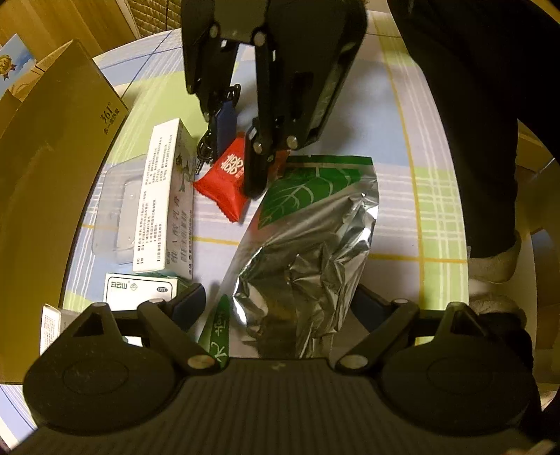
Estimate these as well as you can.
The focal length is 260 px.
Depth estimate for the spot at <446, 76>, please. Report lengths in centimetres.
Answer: Estimated at 19.9 cm.
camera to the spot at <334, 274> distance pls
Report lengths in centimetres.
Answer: Approximately 11.6 cm.
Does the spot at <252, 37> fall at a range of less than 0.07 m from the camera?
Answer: No
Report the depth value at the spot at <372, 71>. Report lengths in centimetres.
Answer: Roughly 23.5 cm.
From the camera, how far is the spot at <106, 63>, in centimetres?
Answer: Approximately 35.7 cm.
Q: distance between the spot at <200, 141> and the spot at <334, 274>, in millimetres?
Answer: Approximately 164 mm.
